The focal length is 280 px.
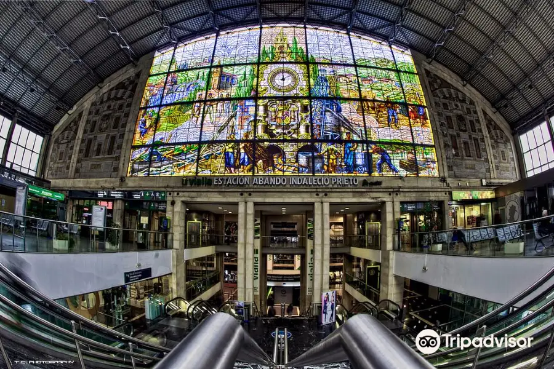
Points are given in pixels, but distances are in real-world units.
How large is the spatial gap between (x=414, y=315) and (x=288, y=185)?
38.7 ft

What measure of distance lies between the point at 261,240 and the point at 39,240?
18.0 m

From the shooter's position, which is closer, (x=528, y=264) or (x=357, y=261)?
(x=528, y=264)

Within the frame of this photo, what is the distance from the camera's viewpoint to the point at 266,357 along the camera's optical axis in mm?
2971

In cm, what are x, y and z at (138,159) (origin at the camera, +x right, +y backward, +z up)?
(-1196, -2430, 215)

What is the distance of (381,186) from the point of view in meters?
22.2

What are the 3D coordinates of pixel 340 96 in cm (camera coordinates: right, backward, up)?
(558, -2469, 773)

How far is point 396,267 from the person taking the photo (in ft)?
65.1

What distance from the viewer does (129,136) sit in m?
25.0

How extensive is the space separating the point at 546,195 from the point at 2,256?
2849 cm

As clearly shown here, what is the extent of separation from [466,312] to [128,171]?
25.1 meters

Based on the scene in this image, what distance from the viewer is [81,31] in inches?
901

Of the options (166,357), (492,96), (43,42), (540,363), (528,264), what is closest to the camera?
(166,357)

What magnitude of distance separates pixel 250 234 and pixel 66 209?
16.2 m

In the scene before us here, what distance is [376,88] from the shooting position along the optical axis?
2539cm

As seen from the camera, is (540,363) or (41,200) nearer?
(540,363)

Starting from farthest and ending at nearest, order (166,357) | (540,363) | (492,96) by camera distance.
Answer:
(492,96) → (540,363) → (166,357)

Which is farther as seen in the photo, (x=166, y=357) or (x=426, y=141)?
(x=426, y=141)

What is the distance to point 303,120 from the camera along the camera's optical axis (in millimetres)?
23828

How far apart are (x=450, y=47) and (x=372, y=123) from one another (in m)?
10.9

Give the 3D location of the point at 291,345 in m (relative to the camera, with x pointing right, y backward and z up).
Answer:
(0.71, -13.83, -7.92)

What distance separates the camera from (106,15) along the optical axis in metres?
22.5

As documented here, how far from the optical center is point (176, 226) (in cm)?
2220
